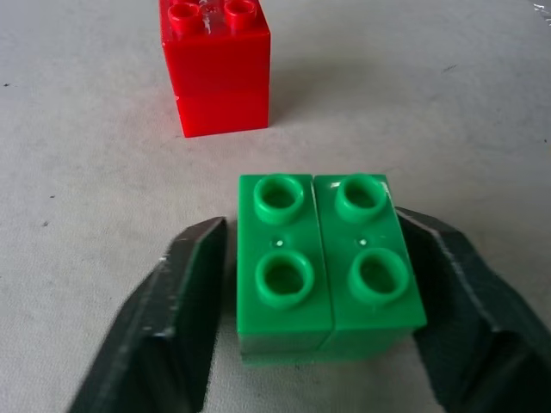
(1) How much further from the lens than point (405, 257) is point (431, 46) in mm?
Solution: 88
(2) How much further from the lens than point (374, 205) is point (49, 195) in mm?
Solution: 30
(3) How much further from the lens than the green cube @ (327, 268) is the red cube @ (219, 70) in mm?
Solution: 32
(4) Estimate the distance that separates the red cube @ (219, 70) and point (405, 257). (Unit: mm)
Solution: 76
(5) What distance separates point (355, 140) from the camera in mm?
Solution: 126
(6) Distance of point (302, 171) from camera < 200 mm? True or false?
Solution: True.
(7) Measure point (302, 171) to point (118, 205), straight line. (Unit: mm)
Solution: 62
